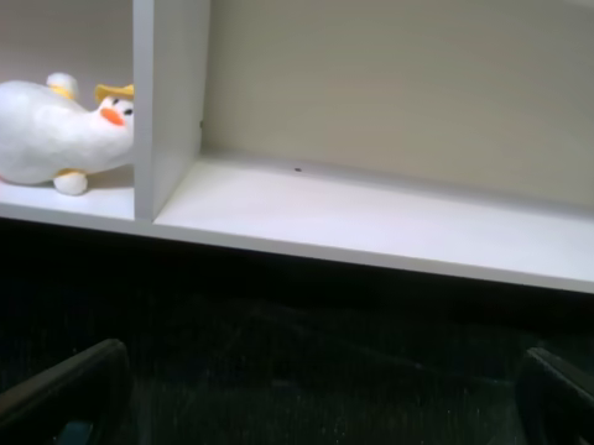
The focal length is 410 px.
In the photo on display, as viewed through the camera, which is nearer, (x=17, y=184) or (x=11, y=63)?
(x=17, y=184)

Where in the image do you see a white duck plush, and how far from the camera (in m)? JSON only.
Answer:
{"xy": [47, 130], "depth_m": 0.289}

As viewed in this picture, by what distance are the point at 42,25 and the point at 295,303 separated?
14.52 inches

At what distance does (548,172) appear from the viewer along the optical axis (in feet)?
1.56

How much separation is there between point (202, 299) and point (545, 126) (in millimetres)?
423

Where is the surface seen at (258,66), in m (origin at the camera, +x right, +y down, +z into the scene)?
(-0.040, -0.163, 0.425)

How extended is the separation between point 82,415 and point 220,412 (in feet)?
0.67

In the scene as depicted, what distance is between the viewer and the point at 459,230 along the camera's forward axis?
0.37 m

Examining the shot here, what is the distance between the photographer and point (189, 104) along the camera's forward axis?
0.37m

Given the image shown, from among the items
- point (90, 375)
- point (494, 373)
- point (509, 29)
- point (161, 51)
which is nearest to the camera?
point (90, 375)

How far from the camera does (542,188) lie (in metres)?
0.49

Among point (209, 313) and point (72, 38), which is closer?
point (209, 313)

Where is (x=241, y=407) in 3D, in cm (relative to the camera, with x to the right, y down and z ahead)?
(-3.7, 12.5, 27.3)

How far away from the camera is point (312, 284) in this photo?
397 mm

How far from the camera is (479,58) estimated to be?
41.7 cm

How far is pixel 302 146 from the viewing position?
1.530 feet

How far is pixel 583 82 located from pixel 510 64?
8.9cm

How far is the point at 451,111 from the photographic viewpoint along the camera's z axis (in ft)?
1.46
